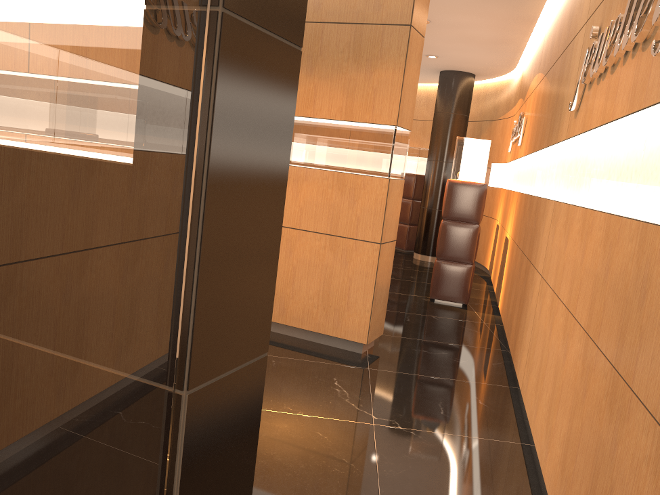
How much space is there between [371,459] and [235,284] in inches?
77.6

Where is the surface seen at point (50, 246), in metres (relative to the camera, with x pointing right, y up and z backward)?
(-0.42, 0.00, -0.91)

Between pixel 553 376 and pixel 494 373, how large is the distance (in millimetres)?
1777

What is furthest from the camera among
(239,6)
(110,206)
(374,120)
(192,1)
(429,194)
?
(429,194)

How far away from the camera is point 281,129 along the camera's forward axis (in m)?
1.63

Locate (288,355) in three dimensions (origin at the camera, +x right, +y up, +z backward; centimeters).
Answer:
(-33, -84, -467)

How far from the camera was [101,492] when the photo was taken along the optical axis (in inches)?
45.8

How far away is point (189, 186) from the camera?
1.34 metres

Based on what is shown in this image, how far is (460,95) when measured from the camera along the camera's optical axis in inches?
403

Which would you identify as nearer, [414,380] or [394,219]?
[414,380]

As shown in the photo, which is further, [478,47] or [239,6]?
[478,47]

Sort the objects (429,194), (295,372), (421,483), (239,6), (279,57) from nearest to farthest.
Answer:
(239,6) → (279,57) → (421,483) → (295,372) → (429,194)

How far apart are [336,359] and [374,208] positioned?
1.22 m

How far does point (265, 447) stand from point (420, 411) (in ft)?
3.89

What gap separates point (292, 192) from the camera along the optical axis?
5.00m

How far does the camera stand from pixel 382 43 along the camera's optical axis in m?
4.60

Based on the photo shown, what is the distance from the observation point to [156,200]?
3.94ft

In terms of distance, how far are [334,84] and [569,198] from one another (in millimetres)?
2129

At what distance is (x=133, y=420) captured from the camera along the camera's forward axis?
49.0 inches

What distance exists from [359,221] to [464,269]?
279 cm

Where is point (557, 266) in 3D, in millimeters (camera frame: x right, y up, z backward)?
(1333, -111, -3512)

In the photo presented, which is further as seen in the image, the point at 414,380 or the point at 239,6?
the point at 414,380

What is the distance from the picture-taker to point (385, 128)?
4.65 m
